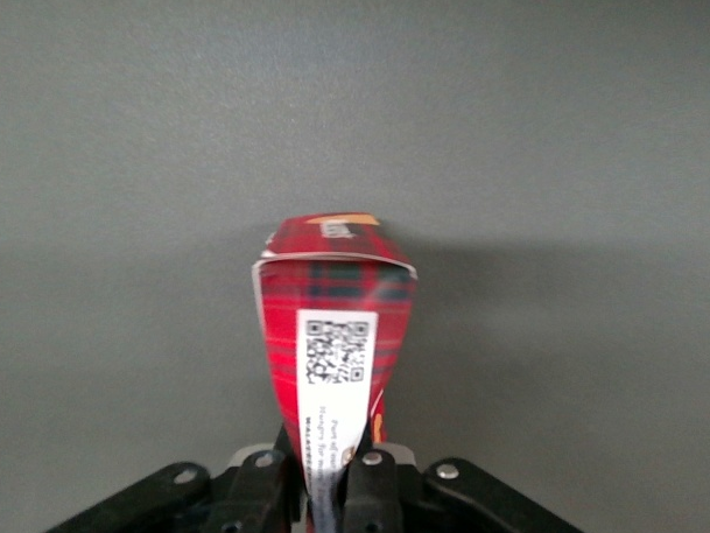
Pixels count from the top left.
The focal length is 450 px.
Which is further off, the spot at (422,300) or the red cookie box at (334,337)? spot at (422,300)
